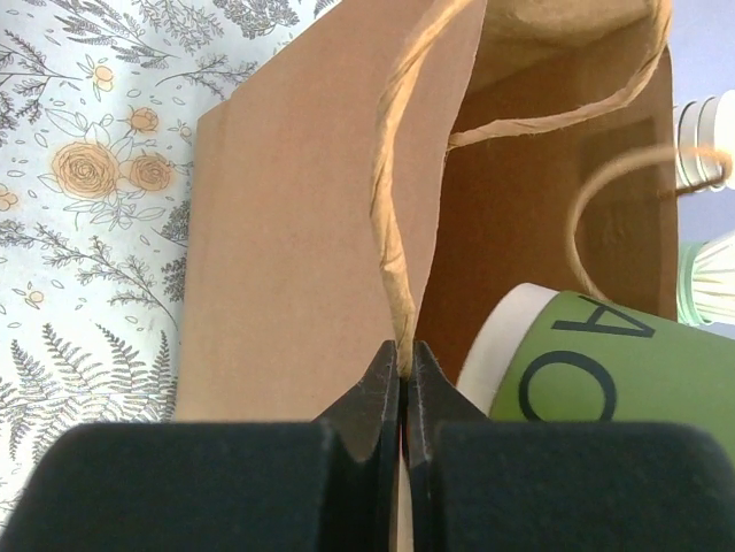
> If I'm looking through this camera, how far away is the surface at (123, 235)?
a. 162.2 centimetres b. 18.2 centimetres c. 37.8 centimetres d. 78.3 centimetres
c
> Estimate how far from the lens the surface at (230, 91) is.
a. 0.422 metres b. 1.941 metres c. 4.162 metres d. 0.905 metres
a
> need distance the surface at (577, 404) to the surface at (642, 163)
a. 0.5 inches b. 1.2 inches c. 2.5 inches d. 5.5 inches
d
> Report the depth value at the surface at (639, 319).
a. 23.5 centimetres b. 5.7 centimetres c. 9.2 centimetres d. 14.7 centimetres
d
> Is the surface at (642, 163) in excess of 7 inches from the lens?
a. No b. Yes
b
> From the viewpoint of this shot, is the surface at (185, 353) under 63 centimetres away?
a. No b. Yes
b
